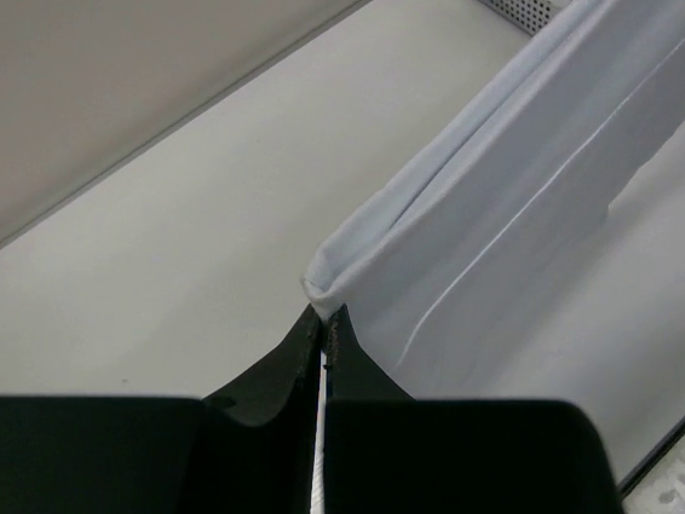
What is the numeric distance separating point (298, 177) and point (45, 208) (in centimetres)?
36.7

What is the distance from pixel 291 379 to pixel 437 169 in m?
0.10

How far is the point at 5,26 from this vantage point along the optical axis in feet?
1.58

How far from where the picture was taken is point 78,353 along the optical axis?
1.907 ft

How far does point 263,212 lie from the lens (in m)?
0.64

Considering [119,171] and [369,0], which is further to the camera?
[369,0]

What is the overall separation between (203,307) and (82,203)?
0.26 metres

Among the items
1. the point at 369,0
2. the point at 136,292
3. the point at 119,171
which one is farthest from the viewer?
the point at 369,0

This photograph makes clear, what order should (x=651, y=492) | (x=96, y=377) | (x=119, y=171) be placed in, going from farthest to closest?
(x=119, y=171)
(x=96, y=377)
(x=651, y=492)

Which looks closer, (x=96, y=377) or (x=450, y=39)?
(x=96, y=377)

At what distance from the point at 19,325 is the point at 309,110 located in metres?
0.49

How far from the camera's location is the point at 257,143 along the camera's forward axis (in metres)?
0.69

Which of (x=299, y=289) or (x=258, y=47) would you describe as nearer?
(x=299, y=289)

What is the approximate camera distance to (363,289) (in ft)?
0.50

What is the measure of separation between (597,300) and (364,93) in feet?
1.39

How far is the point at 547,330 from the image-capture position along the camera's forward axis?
0.52 metres

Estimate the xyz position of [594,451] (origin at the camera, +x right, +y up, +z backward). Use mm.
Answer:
(17, -13, -32)

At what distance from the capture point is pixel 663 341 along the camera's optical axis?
0.50 m

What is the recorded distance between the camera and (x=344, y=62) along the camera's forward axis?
736 millimetres

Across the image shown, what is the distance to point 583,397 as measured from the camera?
1.608ft

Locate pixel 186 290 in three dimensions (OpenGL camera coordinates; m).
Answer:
(-0.196, -0.043, -0.599)

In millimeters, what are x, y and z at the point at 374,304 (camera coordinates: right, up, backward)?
(11, -16, -161)

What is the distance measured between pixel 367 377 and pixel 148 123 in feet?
2.30
